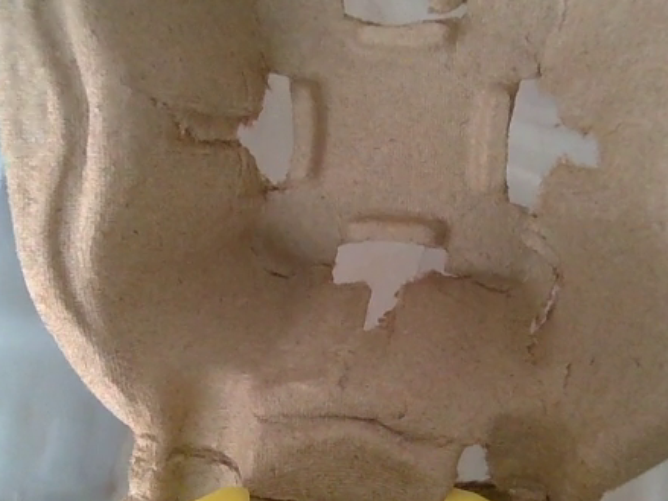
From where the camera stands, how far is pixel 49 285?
0.087 m

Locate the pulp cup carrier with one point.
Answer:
[385, 183]

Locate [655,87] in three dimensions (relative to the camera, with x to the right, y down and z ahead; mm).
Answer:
(39, -20, 73)

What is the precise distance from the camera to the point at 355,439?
0.286 ft

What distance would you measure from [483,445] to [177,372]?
0.050 meters

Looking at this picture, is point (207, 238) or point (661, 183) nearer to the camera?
point (661, 183)

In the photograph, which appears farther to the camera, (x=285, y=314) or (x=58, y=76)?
(x=285, y=314)

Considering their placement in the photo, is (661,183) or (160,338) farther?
(160,338)

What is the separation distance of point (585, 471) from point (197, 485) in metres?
0.061

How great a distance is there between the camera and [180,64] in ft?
0.301

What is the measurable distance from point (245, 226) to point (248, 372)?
2.6cm

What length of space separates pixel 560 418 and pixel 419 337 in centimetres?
2.5

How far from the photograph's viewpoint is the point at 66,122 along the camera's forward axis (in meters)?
0.082

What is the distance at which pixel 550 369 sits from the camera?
0.090m

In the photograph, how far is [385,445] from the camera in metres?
0.087

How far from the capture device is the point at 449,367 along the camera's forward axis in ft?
0.303

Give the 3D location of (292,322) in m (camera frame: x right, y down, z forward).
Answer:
(-0.007, 0.013, 0.104)

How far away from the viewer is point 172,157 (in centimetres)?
9.3
